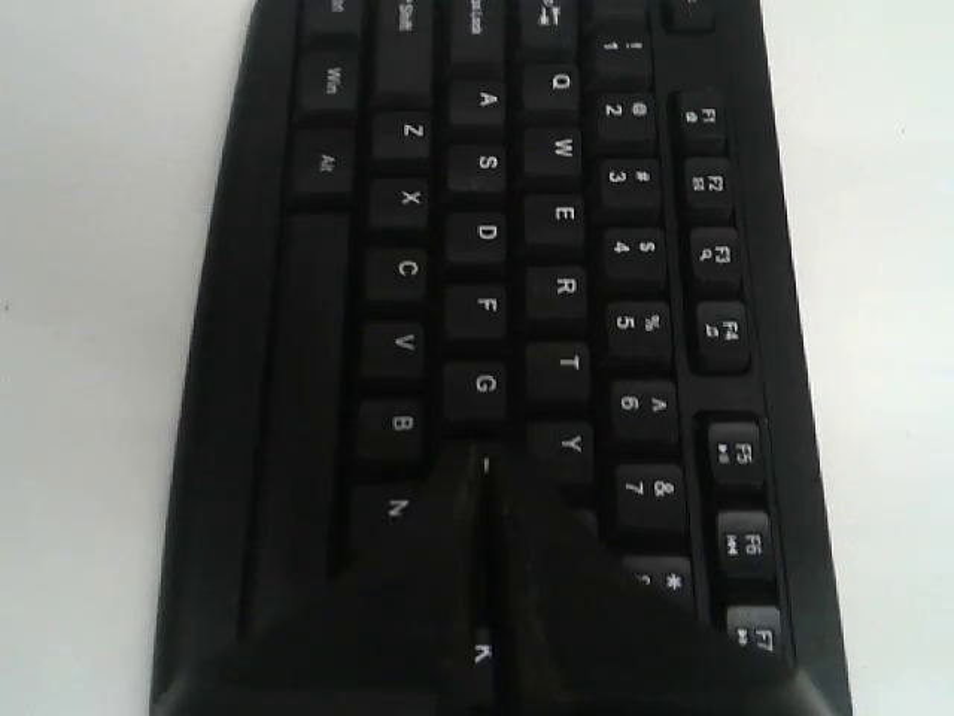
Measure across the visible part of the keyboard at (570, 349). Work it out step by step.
Actual size ≈ 14.3 cm
Opposite edges: (192, 339), (803, 356)
Size in pixels = √((803 − 192)² + (356 − 339)²) = 611 px
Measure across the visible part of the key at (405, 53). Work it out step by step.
Actual size ≈ 1.4 cm
Opposite edges: (378, 53), (433, 55)
Size in pixels = √((433 − 378)² + (55 − 53)²) = 55 px
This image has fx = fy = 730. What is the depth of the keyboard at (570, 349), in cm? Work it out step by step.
Depth = focal length × actual size ÷ size in pixels = 730 × 14.3 ÷ 611 = 17.1 cm
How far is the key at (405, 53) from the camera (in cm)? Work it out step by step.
Depth = focal length × actual size ÷ size in pixels = 730 × 1.4 ÷ 55 = 18.6 cm
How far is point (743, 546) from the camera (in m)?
0.153
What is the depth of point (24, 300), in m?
0.191
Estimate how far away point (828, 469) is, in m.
0.182
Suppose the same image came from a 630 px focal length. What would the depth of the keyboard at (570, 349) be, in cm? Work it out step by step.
Depth = focal length × actual size ÷ size in pixels = 630 × 14.3 ÷ 611 = 14.7 cm
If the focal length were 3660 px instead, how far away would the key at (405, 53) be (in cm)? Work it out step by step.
Depth = focal length × actual size ÷ size in pixels = 3660 × 1.4 ÷ 55 = 93.2 cm
